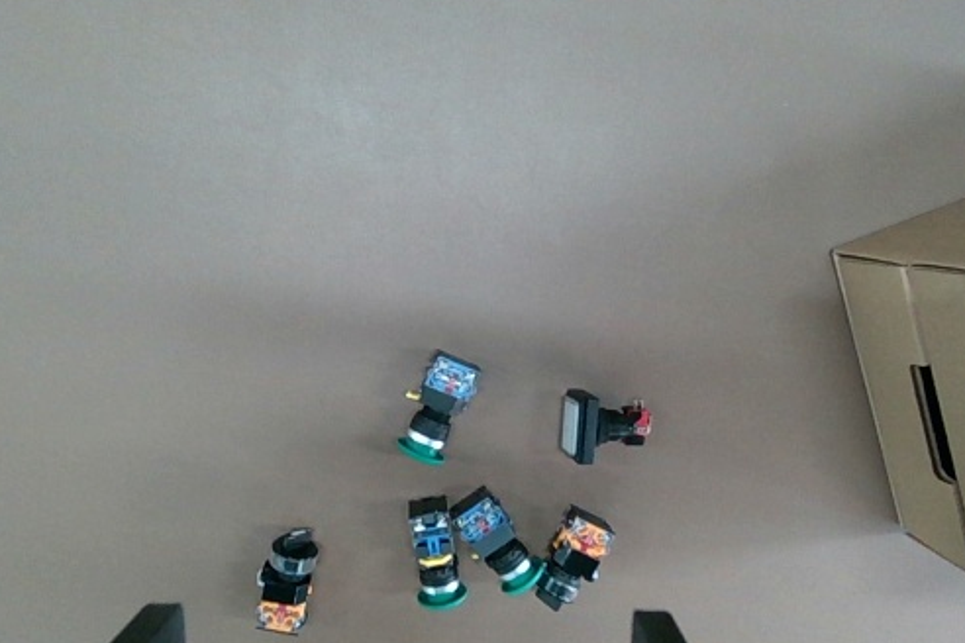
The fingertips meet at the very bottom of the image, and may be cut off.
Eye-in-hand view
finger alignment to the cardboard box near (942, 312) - Right: 30.8 cm / up: 4.8 cm
